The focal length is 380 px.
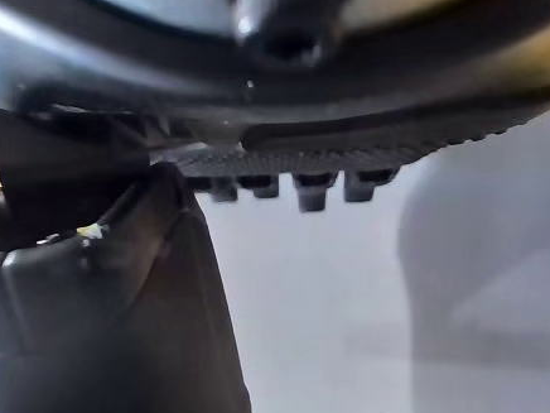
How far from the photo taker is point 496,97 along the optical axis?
6.6 centimetres

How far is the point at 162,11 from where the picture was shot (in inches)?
2.04

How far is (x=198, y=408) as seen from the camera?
0.218 feet

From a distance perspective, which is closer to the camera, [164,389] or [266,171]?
[164,389]

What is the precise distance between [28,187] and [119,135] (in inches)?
0.69

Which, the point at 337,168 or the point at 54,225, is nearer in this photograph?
the point at 54,225

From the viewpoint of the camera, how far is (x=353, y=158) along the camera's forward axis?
8.4 cm

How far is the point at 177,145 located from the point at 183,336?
36 millimetres

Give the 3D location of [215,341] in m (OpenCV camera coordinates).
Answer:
(-0.012, 0.027, 0.074)

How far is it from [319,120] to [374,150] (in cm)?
1.8

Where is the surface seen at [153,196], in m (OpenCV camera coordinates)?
(-0.021, -0.002, 0.066)

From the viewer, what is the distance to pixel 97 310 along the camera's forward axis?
5.3 cm

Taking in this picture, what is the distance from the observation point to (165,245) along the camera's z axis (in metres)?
0.067

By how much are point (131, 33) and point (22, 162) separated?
0.029 metres

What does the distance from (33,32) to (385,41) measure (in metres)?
0.049

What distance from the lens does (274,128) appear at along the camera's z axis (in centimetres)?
7.2

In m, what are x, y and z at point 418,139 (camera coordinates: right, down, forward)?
(0.027, -0.012, 0.076)

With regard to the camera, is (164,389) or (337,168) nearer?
(164,389)

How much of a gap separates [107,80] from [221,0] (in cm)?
2.0

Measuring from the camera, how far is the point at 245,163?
8.9 centimetres

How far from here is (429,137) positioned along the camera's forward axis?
75 millimetres
